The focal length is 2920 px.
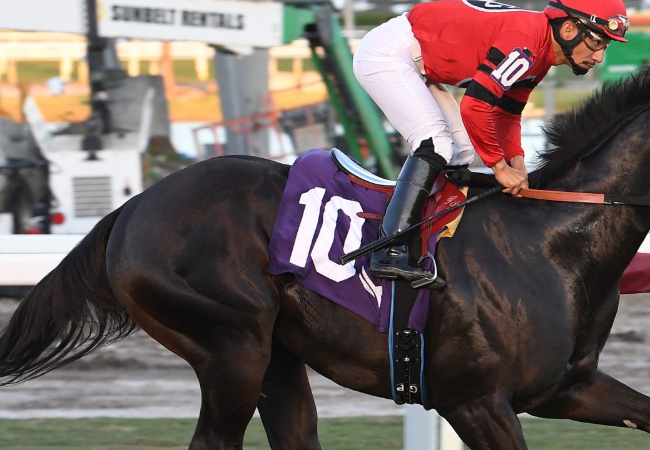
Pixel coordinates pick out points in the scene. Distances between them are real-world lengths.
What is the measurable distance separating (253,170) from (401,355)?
88cm

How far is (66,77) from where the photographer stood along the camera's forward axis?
4761cm

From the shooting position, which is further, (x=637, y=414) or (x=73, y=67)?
(x=73, y=67)

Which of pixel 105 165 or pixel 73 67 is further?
pixel 73 67

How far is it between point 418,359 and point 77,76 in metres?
41.9

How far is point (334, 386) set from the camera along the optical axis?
55.5 feet

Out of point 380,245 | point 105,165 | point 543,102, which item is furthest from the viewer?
point 543,102

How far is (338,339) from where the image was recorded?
823 cm

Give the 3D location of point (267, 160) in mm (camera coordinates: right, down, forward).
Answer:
(-170, -191, 8647)

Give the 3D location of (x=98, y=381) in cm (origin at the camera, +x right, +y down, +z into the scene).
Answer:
(-133, 92, 1718)

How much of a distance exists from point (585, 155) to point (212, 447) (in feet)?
4.49

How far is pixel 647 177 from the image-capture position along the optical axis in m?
8.20

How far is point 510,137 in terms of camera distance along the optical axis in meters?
8.26

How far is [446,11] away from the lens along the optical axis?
8238 mm

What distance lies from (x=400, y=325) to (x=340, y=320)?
0.27 m

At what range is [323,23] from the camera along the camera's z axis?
23.6m

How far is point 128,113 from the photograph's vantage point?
73.8 feet

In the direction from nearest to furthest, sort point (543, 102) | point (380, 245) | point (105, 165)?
1. point (380, 245)
2. point (105, 165)
3. point (543, 102)

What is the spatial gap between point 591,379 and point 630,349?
1044 centimetres

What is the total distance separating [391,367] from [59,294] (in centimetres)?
132

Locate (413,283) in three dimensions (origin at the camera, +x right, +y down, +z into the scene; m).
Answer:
(0.24, 0.16, 7.90)

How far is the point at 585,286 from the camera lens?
318 inches

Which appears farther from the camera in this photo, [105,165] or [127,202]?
[105,165]
